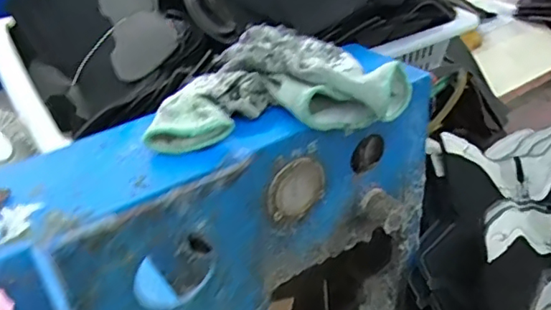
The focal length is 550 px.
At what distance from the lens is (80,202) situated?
0.375m

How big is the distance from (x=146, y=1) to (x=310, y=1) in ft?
0.737

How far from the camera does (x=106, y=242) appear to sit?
0.465 feet

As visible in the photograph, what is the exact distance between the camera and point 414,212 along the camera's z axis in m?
0.584

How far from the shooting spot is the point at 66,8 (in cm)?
75.2

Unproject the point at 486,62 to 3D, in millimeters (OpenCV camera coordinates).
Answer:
(555, -244, 1450)

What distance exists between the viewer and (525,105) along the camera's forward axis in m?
1.227

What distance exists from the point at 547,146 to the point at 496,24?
922 mm

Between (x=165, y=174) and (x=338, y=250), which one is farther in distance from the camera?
(x=338, y=250)

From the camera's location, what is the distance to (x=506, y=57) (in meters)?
1.433

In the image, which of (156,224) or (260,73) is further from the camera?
(260,73)

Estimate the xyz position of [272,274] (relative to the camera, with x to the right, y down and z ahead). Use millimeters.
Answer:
(-3, 106, 490)

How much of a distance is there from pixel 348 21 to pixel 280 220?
0.783ft

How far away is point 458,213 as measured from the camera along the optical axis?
661 mm

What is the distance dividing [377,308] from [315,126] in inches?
12.46

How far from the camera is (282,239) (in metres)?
0.470

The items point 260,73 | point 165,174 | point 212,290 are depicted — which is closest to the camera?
point 212,290

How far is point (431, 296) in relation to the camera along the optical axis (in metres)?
0.605

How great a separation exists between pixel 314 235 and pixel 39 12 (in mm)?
507

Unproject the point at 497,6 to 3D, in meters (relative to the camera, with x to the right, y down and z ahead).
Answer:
(0.637, -0.427, 1.584)

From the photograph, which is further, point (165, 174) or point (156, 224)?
point (165, 174)

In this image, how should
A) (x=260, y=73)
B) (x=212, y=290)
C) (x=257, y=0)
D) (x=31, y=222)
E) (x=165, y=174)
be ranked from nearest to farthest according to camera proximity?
1. (x=212, y=290)
2. (x=31, y=222)
3. (x=165, y=174)
4. (x=260, y=73)
5. (x=257, y=0)

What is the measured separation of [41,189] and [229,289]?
0.877 ft
